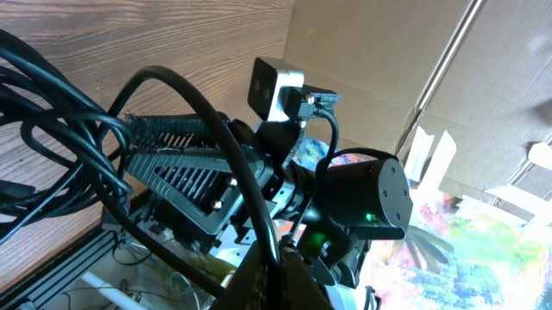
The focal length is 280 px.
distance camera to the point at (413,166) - 89 centimetres
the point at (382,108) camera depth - 84 centimetres
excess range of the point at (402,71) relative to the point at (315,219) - 49 centimetres
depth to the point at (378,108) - 85 centimetres
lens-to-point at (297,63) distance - 89 centimetres
